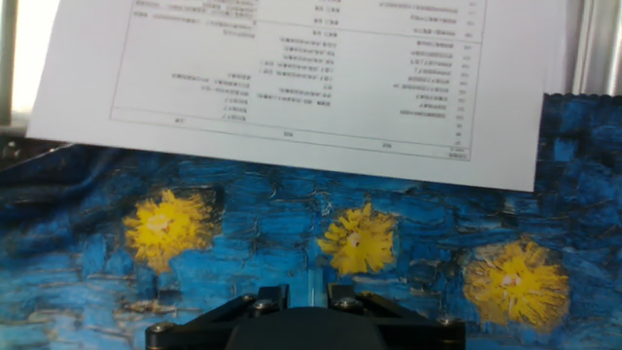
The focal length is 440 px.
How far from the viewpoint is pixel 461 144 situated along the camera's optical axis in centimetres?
27.2

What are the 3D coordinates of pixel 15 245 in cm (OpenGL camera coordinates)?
(-19.0, -4.7, -28.0)

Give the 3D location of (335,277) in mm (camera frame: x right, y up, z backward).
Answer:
(14, -69, -283)

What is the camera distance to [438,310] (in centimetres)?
28.1

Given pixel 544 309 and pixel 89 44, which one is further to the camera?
pixel 544 309

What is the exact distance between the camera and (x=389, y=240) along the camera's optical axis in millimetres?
281

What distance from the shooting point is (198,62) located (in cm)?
26.6

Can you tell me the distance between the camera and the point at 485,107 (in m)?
0.272

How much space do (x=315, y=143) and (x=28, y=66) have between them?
18.7 cm

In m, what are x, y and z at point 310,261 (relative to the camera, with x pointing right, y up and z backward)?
(-0.002, -0.058, -0.282)

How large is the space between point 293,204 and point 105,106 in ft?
0.411

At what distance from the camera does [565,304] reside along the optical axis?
0.282 metres

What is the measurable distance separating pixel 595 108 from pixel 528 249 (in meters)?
0.097

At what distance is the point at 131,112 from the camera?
10.08 inches

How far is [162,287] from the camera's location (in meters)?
0.284

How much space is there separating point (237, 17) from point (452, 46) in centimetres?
13.3

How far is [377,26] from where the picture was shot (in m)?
0.271

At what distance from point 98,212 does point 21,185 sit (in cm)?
4.9
